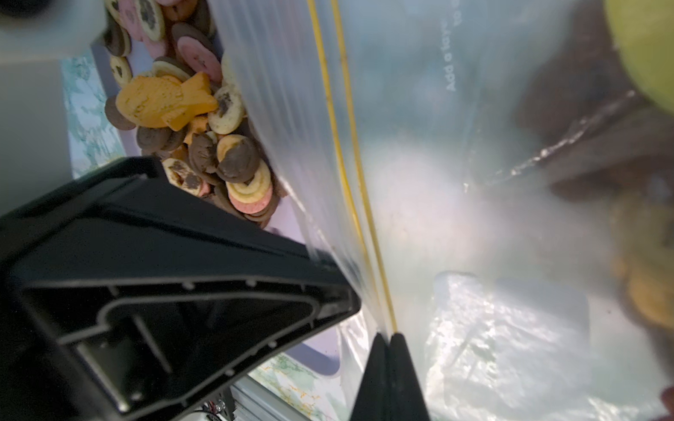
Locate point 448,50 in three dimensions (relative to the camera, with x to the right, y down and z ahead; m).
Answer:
(0.043, -0.058, 0.102)

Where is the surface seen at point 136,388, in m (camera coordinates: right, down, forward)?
(-0.061, 0.051, 0.104)

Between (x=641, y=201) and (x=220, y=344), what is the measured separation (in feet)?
0.49

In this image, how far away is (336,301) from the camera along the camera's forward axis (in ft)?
0.33

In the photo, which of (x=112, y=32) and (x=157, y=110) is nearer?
(x=157, y=110)

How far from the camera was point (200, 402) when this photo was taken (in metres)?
0.11

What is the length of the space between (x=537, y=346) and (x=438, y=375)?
68 mm

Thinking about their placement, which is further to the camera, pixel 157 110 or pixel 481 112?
pixel 157 110

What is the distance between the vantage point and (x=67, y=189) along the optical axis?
0.357 ft

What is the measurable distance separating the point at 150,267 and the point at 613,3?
14.0 centimetres

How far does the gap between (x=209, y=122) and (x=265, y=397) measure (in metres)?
0.30

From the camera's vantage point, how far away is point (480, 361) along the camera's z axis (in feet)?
0.49

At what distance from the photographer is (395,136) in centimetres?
13.1

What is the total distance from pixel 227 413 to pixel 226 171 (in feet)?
1.23

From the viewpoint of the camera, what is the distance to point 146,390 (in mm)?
106

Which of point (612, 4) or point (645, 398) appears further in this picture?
point (645, 398)

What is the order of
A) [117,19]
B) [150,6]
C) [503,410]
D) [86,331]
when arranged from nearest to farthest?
[86,331] → [503,410] → [150,6] → [117,19]

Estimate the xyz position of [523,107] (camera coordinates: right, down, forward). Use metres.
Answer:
(0.067, -0.034, 0.091)

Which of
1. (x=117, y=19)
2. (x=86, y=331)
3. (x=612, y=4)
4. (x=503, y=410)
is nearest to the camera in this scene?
(x=612, y=4)

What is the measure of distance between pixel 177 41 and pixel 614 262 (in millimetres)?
262

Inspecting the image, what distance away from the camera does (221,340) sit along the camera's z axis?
110 millimetres

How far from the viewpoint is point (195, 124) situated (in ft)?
0.69

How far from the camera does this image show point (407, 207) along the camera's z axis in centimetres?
14.3
